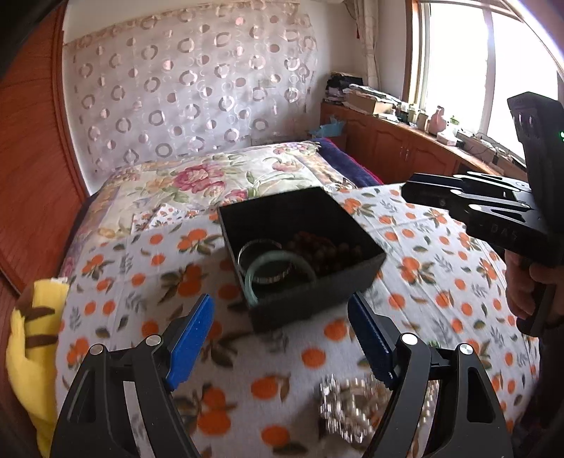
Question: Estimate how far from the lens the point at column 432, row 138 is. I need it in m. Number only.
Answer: 1.056

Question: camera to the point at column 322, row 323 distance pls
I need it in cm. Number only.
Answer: 19.0

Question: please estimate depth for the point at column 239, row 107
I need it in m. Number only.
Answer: 1.697

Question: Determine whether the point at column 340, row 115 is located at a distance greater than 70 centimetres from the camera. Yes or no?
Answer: Yes.

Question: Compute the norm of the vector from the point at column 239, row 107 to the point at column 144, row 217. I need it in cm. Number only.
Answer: 148.8

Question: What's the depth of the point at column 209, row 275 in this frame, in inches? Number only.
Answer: 9.0

